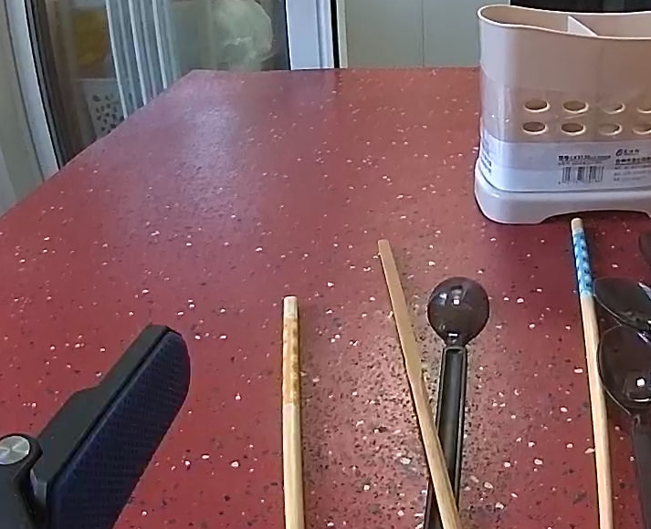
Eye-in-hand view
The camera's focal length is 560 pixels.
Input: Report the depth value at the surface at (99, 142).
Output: About 593 mm
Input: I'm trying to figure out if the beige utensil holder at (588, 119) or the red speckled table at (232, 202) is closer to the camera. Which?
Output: The beige utensil holder
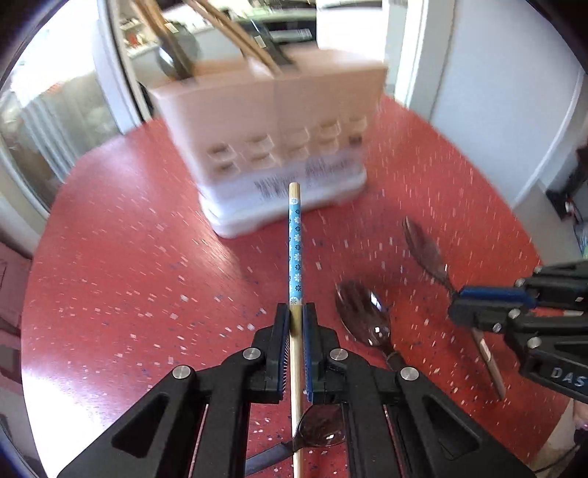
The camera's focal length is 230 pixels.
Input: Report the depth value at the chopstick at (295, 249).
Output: About 129 mm
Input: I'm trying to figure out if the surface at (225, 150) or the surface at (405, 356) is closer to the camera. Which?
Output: The surface at (225, 150)
